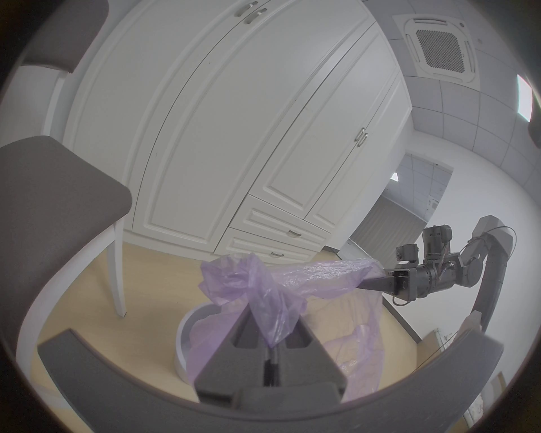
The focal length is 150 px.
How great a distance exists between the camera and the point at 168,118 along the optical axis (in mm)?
350

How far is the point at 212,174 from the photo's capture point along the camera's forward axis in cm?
51.7

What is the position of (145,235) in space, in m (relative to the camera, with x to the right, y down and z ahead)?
(-0.546, 0.080, 0.515)

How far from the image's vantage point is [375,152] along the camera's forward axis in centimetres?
82.1

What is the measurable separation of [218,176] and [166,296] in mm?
512

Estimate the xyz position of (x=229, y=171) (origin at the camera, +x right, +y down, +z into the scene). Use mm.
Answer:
(-158, -177, 538)

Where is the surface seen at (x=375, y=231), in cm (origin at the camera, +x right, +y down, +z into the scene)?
(464.8, 64.3, 555.8)

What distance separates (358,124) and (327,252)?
2082 mm

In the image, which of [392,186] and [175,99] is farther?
[392,186]

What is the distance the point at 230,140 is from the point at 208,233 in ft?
1.36

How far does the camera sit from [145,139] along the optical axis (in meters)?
0.35

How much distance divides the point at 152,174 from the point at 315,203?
800mm

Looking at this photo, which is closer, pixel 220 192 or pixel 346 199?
pixel 220 192

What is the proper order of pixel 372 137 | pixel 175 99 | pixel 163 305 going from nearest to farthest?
pixel 175 99 → pixel 163 305 → pixel 372 137

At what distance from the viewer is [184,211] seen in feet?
1.79

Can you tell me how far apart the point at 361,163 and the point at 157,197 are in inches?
43.92

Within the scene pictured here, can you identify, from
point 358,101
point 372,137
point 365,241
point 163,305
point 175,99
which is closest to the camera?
point 175,99

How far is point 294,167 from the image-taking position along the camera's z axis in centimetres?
64.6

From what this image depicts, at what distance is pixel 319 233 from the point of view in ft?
3.31

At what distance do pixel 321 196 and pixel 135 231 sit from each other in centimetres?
95.2

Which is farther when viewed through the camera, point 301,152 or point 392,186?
point 392,186

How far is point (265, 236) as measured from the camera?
2.622 ft

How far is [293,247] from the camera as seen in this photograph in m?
0.97
